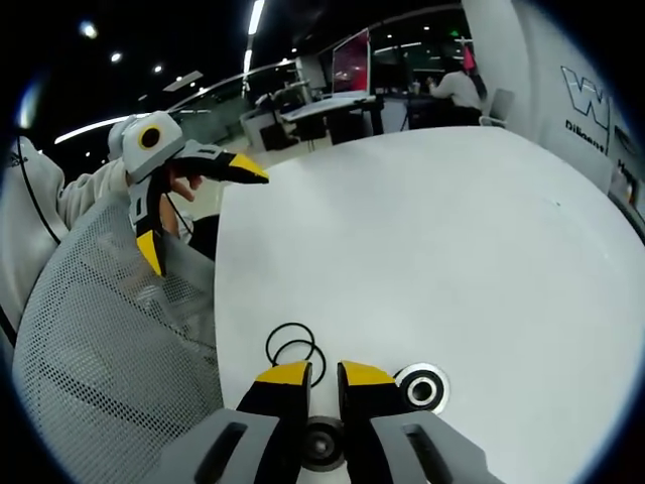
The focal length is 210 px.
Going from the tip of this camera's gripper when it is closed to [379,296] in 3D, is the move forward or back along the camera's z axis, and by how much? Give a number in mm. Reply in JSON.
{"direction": "forward", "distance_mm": 60}

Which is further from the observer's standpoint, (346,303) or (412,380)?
(346,303)

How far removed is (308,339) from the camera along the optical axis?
0.557ft

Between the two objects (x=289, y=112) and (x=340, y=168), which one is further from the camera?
(x=289, y=112)

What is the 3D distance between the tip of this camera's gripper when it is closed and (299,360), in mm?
48

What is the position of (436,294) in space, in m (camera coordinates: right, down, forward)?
(0.100, 0.037, 0.173)

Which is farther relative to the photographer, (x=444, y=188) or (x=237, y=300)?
(x=444, y=188)

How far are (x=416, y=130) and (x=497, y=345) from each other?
2.120 ft

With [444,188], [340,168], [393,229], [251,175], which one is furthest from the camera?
[340,168]

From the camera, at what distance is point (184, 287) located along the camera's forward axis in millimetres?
232

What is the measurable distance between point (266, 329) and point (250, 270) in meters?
0.08

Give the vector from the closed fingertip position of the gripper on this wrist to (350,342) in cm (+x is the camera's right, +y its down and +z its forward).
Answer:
(1.5, 0.9, 3.6)

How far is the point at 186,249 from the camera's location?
0.817 ft

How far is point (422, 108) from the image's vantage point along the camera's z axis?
4.701 ft

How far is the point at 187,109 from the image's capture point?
3.04 m

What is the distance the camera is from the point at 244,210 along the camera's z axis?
1.166 feet

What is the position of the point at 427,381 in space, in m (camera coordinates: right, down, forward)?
(0.065, 0.081, 0.107)

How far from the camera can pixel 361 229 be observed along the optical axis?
10.03 inches

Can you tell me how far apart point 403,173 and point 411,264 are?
211 millimetres

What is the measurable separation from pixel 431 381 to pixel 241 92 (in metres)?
4.93

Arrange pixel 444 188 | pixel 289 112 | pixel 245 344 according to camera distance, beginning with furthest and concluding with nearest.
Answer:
pixel 289 112 → pixel 444 188 → pixel 245 344

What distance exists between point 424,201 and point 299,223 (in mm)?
180

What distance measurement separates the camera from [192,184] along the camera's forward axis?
0.733 feet

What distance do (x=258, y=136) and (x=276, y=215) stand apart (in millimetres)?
3292

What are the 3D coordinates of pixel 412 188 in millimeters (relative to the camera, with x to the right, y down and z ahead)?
(136, -104, 303)

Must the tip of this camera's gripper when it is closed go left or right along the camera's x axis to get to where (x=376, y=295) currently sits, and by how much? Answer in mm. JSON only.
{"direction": "right", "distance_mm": 41}

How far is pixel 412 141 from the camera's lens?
46.6 centimetres
